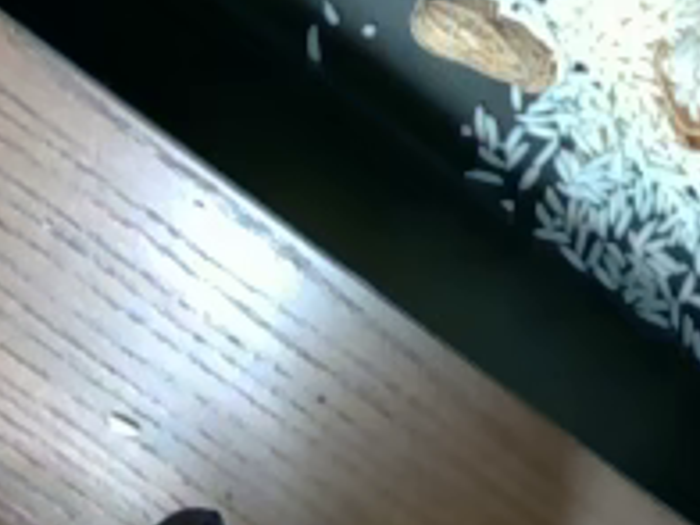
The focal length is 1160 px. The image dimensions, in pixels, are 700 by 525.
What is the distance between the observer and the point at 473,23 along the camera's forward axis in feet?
0.687

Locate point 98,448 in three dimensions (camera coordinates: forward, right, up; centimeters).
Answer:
(27.2, -5.3, -4.0)

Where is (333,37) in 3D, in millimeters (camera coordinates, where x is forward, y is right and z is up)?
(217, -2, 42)

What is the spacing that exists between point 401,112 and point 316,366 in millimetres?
61

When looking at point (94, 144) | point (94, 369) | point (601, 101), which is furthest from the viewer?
point (94, 369)

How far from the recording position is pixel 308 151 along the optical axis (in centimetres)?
20.8

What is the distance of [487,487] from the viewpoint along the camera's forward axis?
0.255m

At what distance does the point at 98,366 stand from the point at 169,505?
3.6cm

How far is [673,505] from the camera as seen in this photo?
196mm

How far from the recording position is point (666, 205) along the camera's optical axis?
215 mm

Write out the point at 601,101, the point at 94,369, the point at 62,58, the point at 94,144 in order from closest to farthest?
the point at 62,58 < the point at 601,101 < the point at 94,144 < the point at 94,369

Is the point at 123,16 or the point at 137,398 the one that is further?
the point at 137,398

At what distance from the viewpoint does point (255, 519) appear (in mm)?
271

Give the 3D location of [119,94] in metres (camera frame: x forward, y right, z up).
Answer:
(0.187, -0.035, 0.026)

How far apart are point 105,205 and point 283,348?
0.046m

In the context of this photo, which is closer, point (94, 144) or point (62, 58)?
point (62, 58)

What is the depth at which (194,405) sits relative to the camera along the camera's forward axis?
26.2 centimetres

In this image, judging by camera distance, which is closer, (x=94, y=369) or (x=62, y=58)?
(x=62, y=58)

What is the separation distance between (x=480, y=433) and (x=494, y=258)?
48mm

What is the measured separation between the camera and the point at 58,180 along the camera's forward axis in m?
0.247

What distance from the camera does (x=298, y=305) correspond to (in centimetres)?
24.7

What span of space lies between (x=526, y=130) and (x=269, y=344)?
73 millimetres
